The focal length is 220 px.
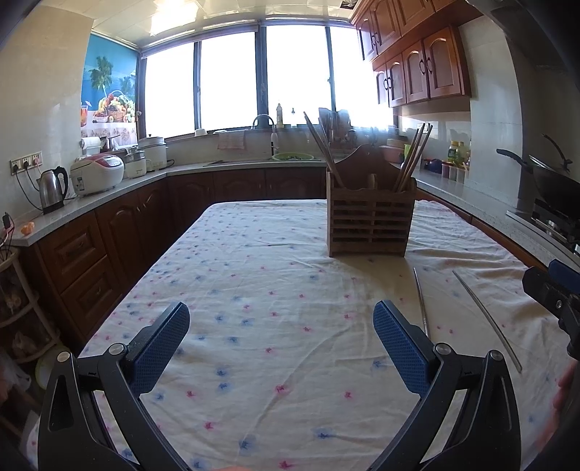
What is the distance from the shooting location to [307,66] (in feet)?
5.456

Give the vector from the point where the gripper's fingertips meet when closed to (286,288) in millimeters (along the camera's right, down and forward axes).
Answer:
(10, 33, 163)

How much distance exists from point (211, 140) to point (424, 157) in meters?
1.824

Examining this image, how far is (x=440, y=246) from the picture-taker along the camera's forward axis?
37.1 cm

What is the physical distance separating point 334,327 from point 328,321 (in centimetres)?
1.0

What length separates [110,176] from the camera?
36.35 inches

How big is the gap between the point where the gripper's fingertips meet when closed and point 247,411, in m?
0.108

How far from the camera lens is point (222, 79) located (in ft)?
5.721

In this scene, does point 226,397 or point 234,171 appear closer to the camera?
point 226,397

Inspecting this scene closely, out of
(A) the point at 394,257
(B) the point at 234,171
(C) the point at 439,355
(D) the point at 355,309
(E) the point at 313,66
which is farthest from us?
(E) the point at 313,66

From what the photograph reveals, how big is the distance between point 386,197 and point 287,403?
30.8 cm

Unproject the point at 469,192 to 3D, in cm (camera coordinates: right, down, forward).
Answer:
(79.0, -19.0, 66.6)

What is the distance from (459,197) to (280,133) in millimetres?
1534

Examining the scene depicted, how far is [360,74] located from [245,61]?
1126mm

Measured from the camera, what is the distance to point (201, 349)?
0.198m

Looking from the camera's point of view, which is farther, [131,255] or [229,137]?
[229,137]

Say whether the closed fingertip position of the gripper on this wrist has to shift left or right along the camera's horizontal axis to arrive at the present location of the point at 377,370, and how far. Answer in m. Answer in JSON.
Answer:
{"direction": "right", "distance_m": 0.091}

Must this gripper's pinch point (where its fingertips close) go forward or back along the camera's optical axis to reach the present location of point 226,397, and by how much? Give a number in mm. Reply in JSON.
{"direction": "forward", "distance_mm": 19}

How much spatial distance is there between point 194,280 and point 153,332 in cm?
25.3

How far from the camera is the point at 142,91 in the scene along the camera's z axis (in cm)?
168.7

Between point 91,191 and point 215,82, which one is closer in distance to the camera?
point 91,191

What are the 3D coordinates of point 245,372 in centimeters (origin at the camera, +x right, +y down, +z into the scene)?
(-3.1, 12.2, 17.5)

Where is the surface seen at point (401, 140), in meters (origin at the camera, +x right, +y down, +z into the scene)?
(1.146, -0.917, 1.729)

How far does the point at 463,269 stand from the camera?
0.293 metres

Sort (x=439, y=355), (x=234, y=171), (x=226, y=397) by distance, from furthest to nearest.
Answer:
1. (x=234, y=171)
2. (x=226, y=397)
3. (x=439, y=355)

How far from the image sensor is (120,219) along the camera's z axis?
957mm

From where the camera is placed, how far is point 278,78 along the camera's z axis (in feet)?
5.663
